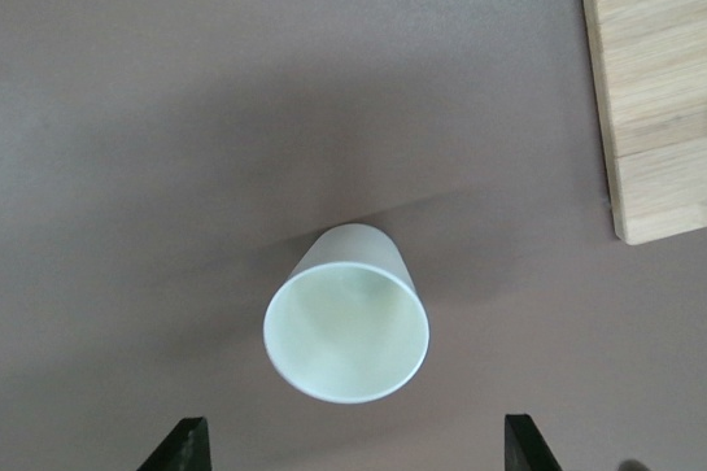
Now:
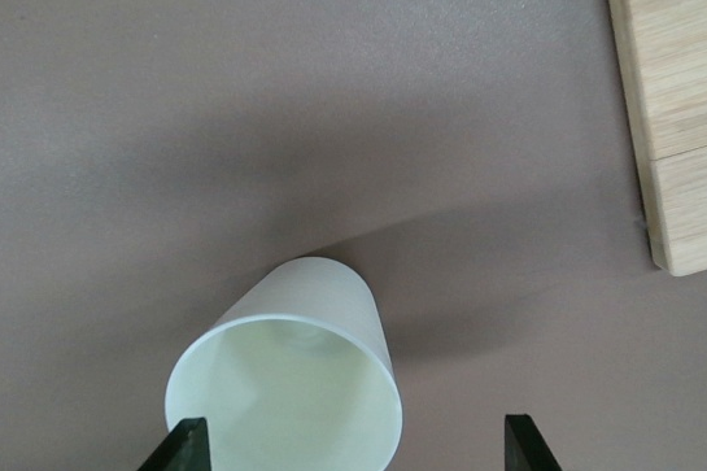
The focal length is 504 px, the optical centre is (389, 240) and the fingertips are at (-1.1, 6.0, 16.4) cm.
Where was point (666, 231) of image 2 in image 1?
[624, 210]
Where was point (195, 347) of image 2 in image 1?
[281, 291]
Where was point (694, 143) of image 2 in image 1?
[646, 145]
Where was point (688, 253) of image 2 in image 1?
[640, 227]
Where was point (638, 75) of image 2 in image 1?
[607, 94]
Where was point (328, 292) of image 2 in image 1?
[374, 249]
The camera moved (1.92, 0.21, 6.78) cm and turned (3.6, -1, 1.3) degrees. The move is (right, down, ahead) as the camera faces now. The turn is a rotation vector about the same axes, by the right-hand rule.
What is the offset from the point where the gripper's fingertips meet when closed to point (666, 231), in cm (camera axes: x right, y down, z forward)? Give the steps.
Match in image 1: (624, 210)
Lens distortion: small
Without the rotation = (624, 210) rotated by (-3.6, 1, -1.3) degrees = (634, 236)
Shift in x = 634 − 666 = -32 px
Pixels from centre = 634 − 389 = 245 px
Depth = (focal length × move right − pixels from centre × move ahead) / shift = (504 × 1.92 − 245 × 6.78) / (-32) = (967.68 − 1661.1) / (-32) = -693.42 / (-32) = 21.7 cm
Right of the camera = (x − centre x) × depth / focal length = (666 − 389) × 21.7 / 504 = 11.9 cm
Down from the camera = (y − centre y) × depth / focal length = (231 − 240) × 21.7 / 504 = -0.4 cm
Offset = (right, down, depth) − fingertips = (11.9, -0.4, 21.7) − (-1.1, 6.0, 16.4) = (13.0, -6.4, 5.3) cm
Would the fingertips close on that exact spot? no
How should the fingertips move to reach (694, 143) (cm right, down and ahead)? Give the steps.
Match in image 1: (646, 145)
Lens distortion: small
Without the rotation = (646, 145) rotated by (-3.6, 1, -1.3) degrees = (653, 171)
Shift in x = 653 − 694 = -41 px
Pixels from centre = 653 − 389 = 264 px
Depth = (focal length × move right − pixels from centre × move ahead) / shift = (504 × 1.92 − 264 × 6.78) / (-41) = (967.68 − 1789.92) / (-41) = -822.24 / (-41) = 20.1 cm
Right of the camera ≈ 12.4 cm
Down from the camera ≈ -3.9 cm
Offset = (right, down, depth) − fingertips = (12.4, -3.9, 20.1) − (-1.1, 6.0, 16.4) = (13.5, -9.9, 3.7) cm
Would the fingertips close on that exact spot? no
